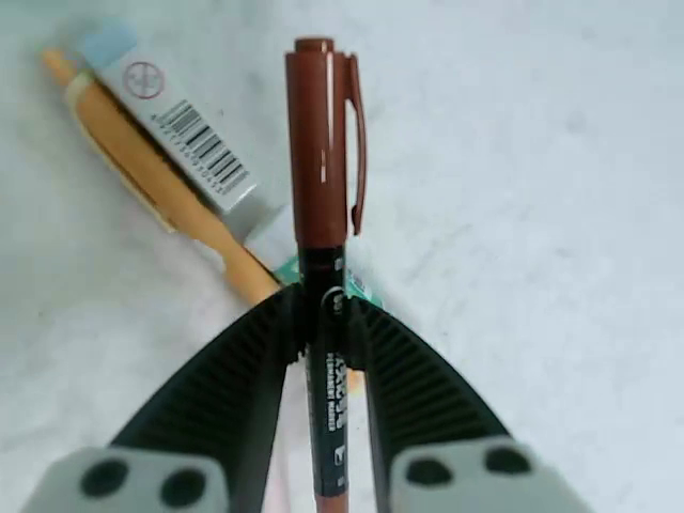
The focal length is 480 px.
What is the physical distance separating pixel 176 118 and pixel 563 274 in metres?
0.17

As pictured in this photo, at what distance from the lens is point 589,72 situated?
0.22 m

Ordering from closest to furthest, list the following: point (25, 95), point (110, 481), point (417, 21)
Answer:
point (110, 481) → point (25, 95) → point (417, 21)

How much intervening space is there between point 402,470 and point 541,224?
0.517 ft

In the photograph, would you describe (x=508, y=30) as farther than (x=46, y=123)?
Yes

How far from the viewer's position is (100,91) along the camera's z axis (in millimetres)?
149

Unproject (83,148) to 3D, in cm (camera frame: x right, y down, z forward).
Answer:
(-8.5, -3.4, 15.3)

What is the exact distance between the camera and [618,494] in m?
0.22

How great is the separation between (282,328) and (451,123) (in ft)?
0.39

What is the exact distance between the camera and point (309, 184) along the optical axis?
113 millimetres

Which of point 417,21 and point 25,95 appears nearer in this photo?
point 25,95

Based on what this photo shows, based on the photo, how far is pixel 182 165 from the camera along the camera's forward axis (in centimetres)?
15.4

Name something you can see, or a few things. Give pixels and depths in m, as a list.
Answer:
- brown pen (321, 182): 0.113 m
- orange pencil (161, 182): 0.155 m
- white eraser (171, 122): 0.153 m

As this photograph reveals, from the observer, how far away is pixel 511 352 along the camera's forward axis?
0.20 metres

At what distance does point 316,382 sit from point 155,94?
0.10 meters

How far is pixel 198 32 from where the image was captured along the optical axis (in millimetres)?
159

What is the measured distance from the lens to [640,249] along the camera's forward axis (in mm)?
231

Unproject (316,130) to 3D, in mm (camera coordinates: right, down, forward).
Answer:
(-8, -28, 109)
